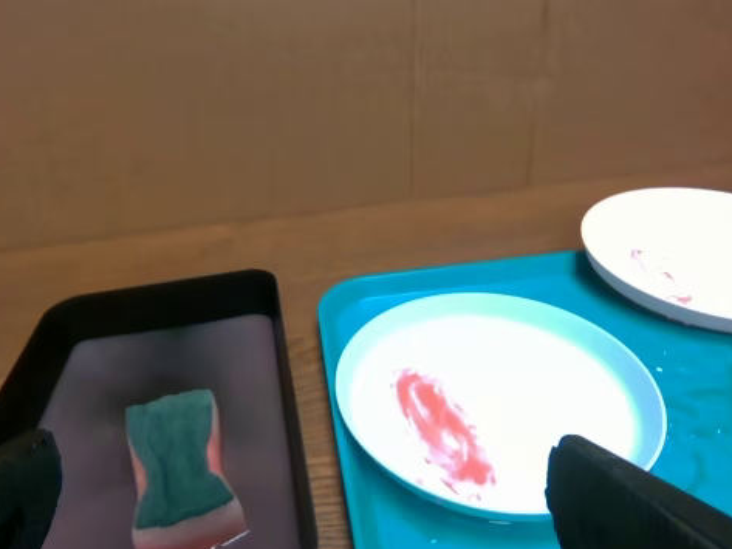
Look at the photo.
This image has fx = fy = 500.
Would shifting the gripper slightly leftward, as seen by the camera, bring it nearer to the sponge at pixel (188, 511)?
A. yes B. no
A
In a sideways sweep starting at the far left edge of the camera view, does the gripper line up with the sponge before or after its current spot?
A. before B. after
A
